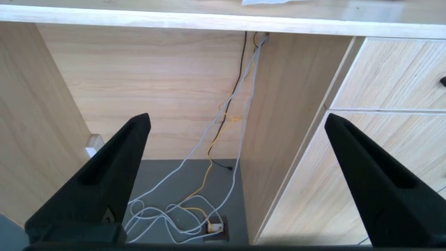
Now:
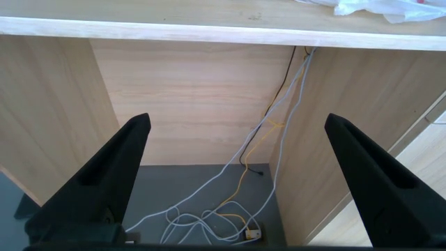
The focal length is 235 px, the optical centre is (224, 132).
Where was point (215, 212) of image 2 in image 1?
[180, 206]
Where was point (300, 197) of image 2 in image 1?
[255, 191]
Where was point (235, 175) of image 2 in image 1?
[200, 170]
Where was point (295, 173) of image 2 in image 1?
[253, 168]
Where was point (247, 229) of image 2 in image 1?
[208, 222]
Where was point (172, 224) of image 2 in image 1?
[135, 217]
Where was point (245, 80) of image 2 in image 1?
[201, 74]
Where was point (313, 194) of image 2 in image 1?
[263, 187]
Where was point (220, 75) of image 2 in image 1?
[176, 69]
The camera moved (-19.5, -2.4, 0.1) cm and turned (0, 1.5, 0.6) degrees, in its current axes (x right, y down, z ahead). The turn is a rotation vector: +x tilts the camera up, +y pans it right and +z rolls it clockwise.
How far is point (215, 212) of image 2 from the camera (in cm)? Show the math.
Match in image 1: (180, 206)
Lens distortion: small
Without the rotation = (180, 206) rotated by (0, -1.5, -0.6) degrees = (174, 207)
Parallax in x = 174 - 215 = -41 px
Pixels from centre = 174 - 224 = -50 px
Depth = (focal length · move right - pixels from centre · move ahead) / parallax = (235 · (-19.5) - (-50) · 0.1) / (-41) = (-4582.5 - (-5)) / (-41) = -4577.5 / (-41) = 111.6 cm
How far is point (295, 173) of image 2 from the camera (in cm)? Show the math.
Match in image 1: (253, 168)
Lens distortion: small
Without the rotation = (253, 168) rotated by (0, -1.5, -0.6) degrees = (247, 168)
Parallax in x = 247 - 295 = -48 px
Pixels from centre = 247 - 224 = 23 px
Depth = (focal length · move right - pixels from centre · move ahead) / parallax = (235 · (-19.5) - 23 · 0.1) / (-48) = (-4582.5 - 2.3) / (-48) = -4584.8 / (-48) = 95.5 cm
